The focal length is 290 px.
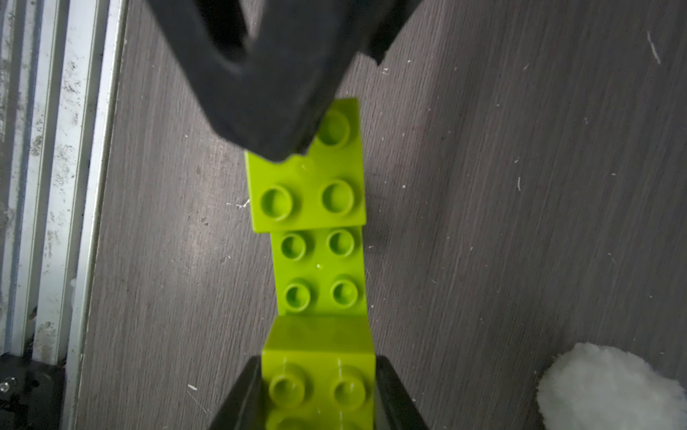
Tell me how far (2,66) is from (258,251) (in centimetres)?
23.7

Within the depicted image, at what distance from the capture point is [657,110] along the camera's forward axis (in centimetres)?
22.1

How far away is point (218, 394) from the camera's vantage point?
242mm

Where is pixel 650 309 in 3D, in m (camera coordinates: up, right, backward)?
(-0.067, 0.232, -0.241)

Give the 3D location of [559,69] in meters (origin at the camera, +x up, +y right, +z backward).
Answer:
(0.097, 0.152, -0.214)

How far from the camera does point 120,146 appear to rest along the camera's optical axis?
21.4 centimetres

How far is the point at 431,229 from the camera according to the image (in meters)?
0.228

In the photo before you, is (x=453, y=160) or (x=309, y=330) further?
(x=453, y=160)

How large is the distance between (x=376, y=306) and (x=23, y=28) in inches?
13.23

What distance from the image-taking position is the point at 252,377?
0.081 m

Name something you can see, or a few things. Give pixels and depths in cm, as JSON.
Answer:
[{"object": "green lego block", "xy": [318, 266], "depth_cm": 9.6}]

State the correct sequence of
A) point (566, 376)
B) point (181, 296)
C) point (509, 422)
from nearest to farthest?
point (566, 376) < point (181, 296) < point (509, 422)

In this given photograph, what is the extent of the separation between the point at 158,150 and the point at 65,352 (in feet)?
0.602

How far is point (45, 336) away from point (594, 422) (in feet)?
1.324

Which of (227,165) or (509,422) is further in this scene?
(509,422)

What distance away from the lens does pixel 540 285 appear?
236 millimetres

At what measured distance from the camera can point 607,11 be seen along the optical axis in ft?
0.691

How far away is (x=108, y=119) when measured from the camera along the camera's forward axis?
21.2cm
